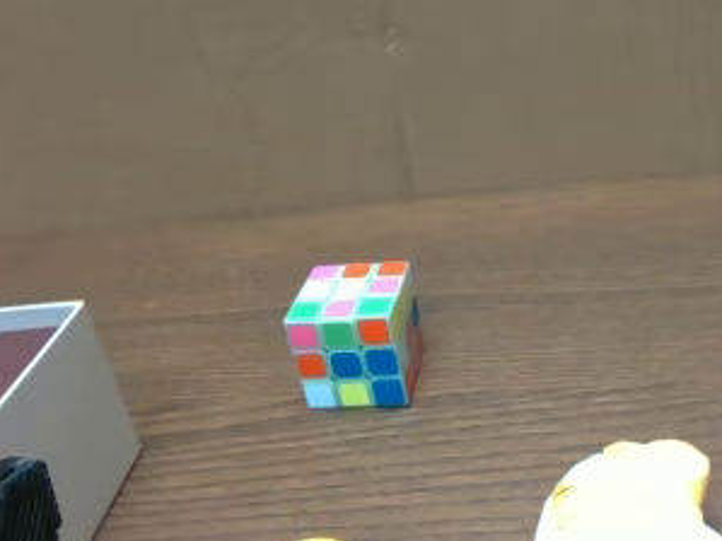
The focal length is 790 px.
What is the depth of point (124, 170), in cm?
65.9
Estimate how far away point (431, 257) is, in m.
0.550
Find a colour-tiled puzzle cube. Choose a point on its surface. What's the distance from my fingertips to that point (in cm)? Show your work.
Where the fingertips would meet: pixel (414, 504), depth ≈ 9.5 cm
Colour-tiled puzzle cube: pixel (351, 324), depth ≈ 38.6 cm
Forward = object depth − fingertip depth = 38.6 − 9.5 = 29.1 cm
Right of the fingertips ≈ -3.2 cm
Down from the fingertips ≈ 1.8 cm
Distance = √(forward² + right² + down²) = √(29.1² + (-3.2)² + 1.8²) = 29.3 cm
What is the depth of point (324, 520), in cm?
34.4
